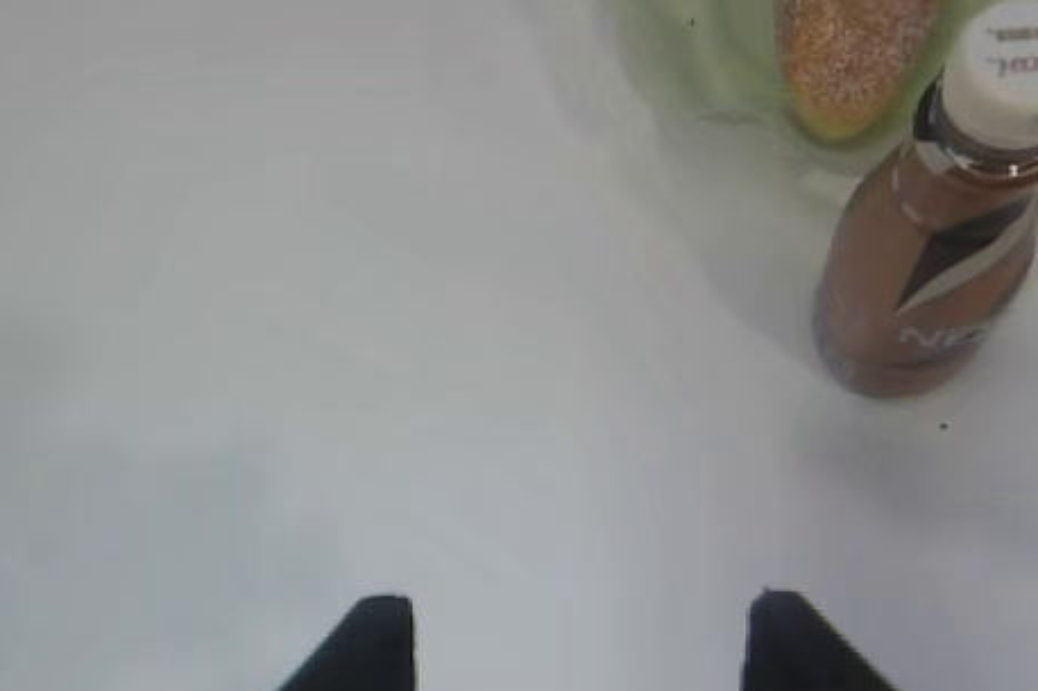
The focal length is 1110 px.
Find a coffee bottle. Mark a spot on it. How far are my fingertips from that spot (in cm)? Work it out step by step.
Where the fingertips would meet: pixel (578, 674), depth ≈ 12.0 cm
Coffee bottle: pixel (930, 259), depth ≈ 30.9 cm
Ahead = object depth − fingertip depth = 30.9 − 12.0 = 18.9 cm
Right of the fingertips ≈ 10.1 cm
Down from the fingertips ≈ -6.5 cm
Total distance = √(ahead² + right² + down²) = √(18.9² + 10.1² + (-6.5)²) = 22.4 cm
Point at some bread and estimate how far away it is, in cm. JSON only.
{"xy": [855, 41], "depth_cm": 39.4}
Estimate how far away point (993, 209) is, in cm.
28.7
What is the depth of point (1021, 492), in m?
0.382
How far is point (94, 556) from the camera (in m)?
0.405
